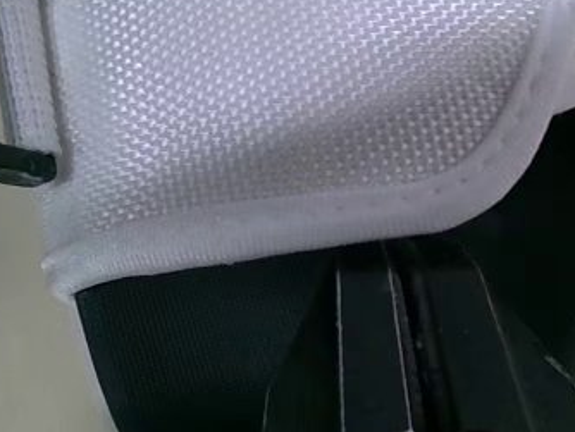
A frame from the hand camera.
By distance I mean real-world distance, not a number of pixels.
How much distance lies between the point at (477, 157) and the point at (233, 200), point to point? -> 3.2 cm
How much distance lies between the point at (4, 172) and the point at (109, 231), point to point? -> 1.5 cm
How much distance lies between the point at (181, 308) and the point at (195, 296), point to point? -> 0.3 cm
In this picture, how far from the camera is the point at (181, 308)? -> 10.6 cm
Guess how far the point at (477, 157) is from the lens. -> 8.1 cm
